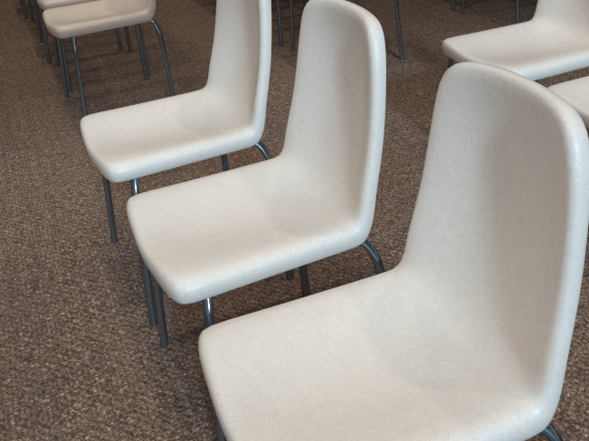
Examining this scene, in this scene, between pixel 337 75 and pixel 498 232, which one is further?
pixel 337 75

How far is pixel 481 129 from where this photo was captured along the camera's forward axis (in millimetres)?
1330

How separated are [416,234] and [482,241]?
15 centimetres

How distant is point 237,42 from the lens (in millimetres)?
2378

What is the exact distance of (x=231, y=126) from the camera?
88.6 inches

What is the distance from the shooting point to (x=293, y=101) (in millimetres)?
1966

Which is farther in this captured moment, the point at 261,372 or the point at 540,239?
the point at 261,372

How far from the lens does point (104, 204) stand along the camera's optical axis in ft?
9.61

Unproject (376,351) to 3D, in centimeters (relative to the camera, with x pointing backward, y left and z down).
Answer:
(-139, -14, 21)

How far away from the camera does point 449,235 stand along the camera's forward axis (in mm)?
1452

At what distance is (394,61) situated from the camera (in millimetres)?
4034

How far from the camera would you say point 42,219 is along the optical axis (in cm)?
288

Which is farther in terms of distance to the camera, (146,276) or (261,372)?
(146,276)

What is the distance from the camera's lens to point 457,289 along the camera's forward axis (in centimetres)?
144

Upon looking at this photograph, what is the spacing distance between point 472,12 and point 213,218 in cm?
341

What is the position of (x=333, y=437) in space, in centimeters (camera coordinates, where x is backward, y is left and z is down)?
(-122, -6, 31)

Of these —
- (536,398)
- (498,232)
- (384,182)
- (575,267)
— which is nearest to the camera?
(575,267)

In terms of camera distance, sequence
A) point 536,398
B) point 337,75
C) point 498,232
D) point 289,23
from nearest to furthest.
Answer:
point 536,398, point 498,232, point 337,75, point 289,23

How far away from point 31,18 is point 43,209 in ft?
9.78

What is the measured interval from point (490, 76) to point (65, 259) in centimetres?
176

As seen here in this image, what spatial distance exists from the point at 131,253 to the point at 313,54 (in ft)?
3.48

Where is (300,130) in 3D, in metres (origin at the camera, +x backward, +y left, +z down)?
(-1.97, -0.02, -0.22)

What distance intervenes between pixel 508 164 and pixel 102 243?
1712mm
